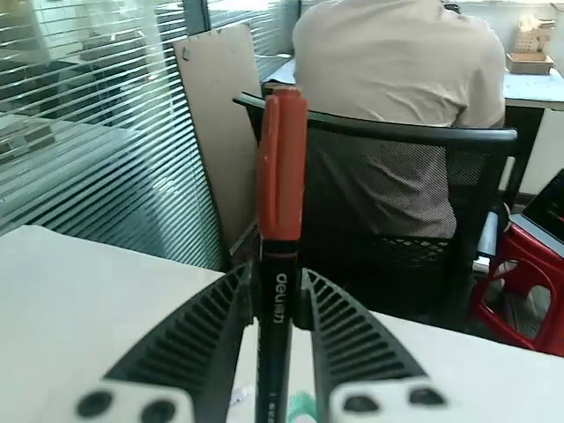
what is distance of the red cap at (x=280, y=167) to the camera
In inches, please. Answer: 4.9 inches
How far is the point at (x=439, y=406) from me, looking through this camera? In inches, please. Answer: 2.9 inches
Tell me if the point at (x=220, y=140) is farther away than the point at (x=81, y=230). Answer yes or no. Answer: yes
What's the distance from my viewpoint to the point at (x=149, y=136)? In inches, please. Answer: 45.3 inches
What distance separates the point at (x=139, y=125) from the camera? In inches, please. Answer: 43.7 inches
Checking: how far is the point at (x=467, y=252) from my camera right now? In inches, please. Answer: 30.1 inches
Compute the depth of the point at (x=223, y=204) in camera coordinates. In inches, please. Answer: 51.7 inches
